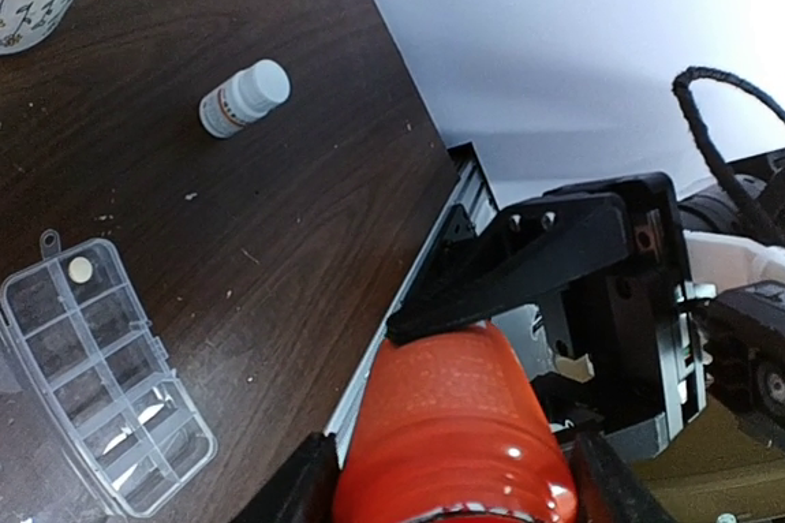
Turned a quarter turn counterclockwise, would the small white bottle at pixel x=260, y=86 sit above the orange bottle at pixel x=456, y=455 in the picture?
No.
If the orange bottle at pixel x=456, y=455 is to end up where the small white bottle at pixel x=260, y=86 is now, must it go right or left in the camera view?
Left.
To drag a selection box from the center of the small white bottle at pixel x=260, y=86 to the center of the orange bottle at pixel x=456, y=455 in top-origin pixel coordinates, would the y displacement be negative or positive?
Positive.
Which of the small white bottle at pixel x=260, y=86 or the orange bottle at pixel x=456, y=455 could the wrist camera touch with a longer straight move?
The small white bottle.
